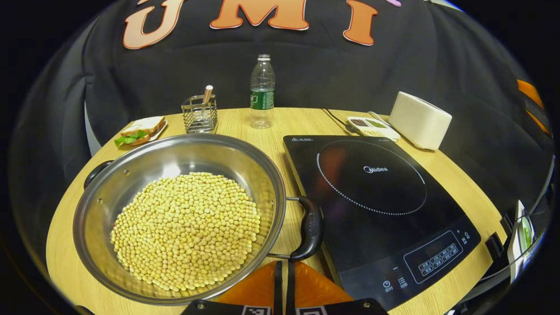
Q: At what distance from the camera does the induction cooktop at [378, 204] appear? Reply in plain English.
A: It's about 19.9 centimetres away.
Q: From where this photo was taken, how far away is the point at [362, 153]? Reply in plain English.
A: Its depth is about 30.4 centimetres.
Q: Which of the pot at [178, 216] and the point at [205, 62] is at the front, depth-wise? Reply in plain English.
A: The closer one is the pot at [178, 216].
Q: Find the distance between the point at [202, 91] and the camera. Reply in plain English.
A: Approximately 66.1 centimetres.
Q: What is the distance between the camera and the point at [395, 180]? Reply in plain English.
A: The depth is 24.3 centimetres.
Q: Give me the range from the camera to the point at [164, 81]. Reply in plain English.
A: 58.9 centimetres from the camera.
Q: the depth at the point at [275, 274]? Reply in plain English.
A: 10.3 centimetres, roughly.
